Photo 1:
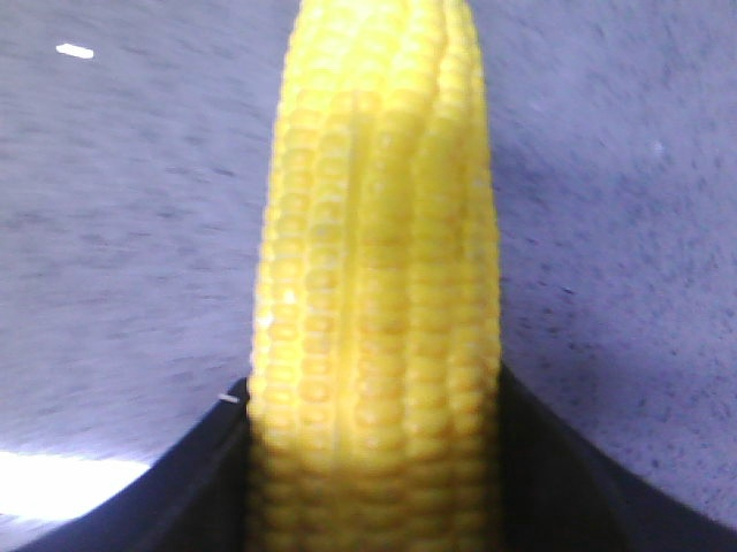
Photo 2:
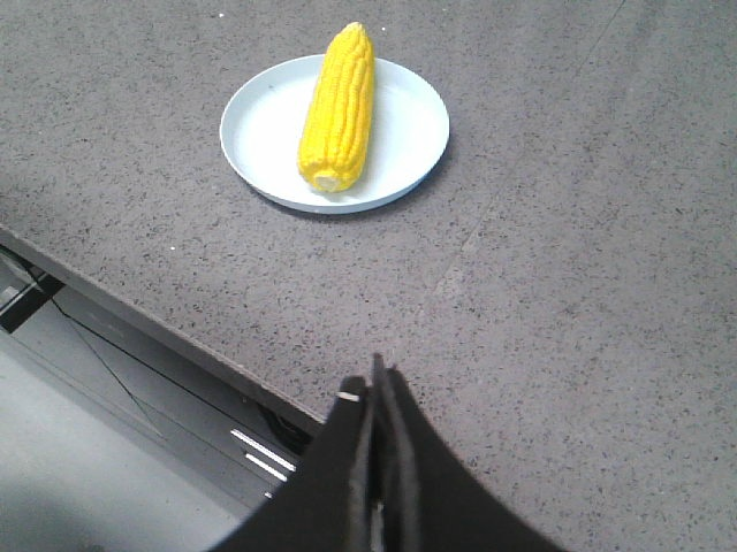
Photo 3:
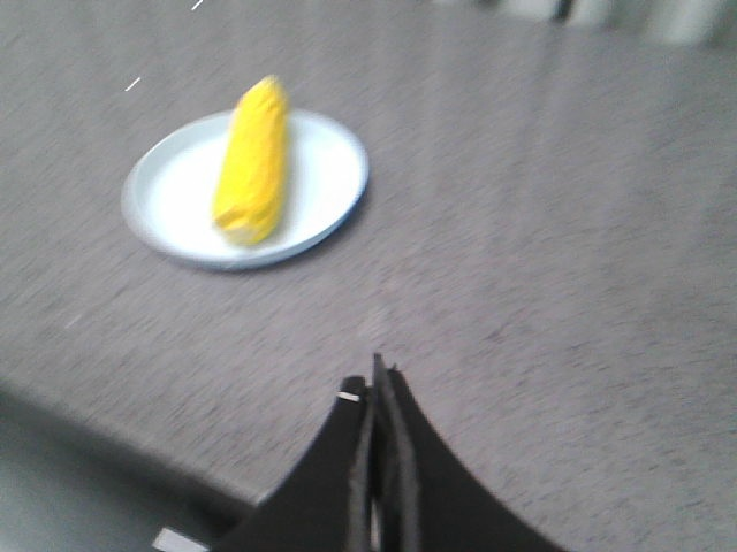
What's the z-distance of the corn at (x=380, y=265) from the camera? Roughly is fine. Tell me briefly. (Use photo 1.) Approximately 10 cm.
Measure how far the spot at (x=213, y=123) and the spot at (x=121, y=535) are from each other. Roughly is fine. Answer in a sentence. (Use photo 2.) The distance is about 90 cm.
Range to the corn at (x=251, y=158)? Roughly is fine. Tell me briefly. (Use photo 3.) Approximately 42 cm.
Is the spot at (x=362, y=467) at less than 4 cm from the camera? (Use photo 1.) No
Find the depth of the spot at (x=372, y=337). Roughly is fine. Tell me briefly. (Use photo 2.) About 36 cm from the camera.
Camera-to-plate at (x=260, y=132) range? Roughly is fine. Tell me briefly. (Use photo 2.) Looks like 47 cm.
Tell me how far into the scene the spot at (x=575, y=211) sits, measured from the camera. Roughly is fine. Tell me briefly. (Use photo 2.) 43 cm.
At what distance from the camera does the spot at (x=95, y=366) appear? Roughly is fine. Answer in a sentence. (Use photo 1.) Its depth is about 19 cm.
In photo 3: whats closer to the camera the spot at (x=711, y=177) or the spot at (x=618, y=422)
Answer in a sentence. I'd say the spot at (x=618, y=422).
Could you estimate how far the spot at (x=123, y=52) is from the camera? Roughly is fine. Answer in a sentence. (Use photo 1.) I'd say 21 cm.
